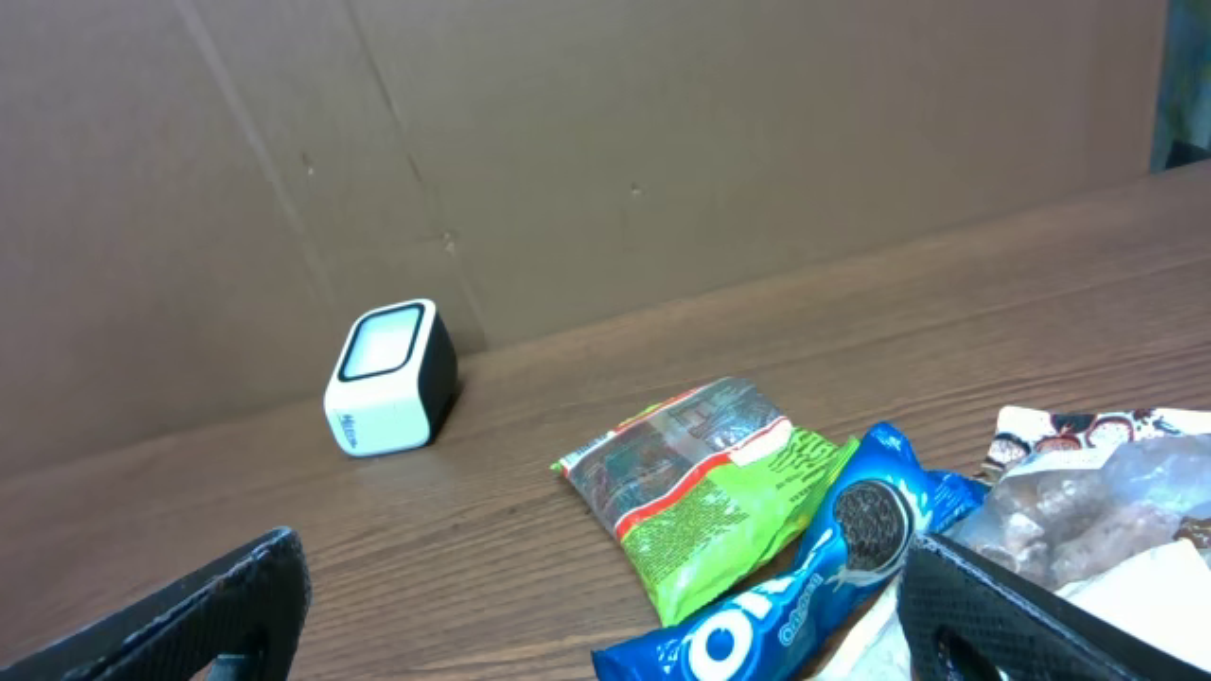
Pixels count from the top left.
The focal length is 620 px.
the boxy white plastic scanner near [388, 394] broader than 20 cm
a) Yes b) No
b)
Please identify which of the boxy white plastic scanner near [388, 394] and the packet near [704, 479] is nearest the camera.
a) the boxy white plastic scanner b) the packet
b)
